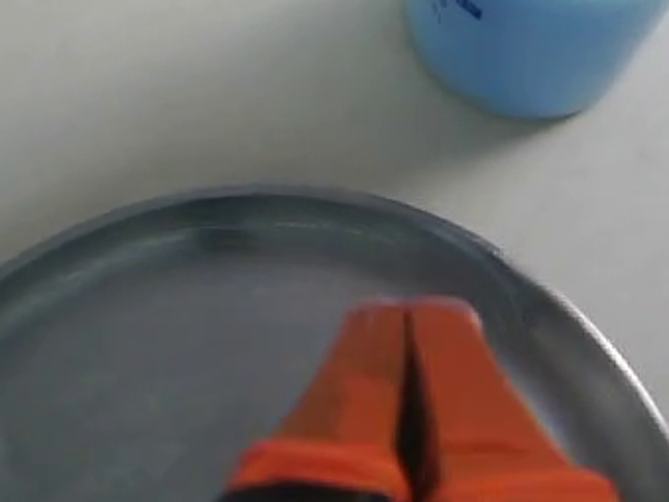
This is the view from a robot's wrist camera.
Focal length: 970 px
**Say how far the plate located at <18, 365> is from pixel <370, 186>.
Options: 18.8cm | 12.2cm**
12.2cm

**Is it more than 75cm from the camera to pixel <370, 186>?
Options: No | Yes**
No

**How far into the scene is pixel <71, 355>, counting from the camera?
Options: 30.9cm | 15.4cm**
30.9cm

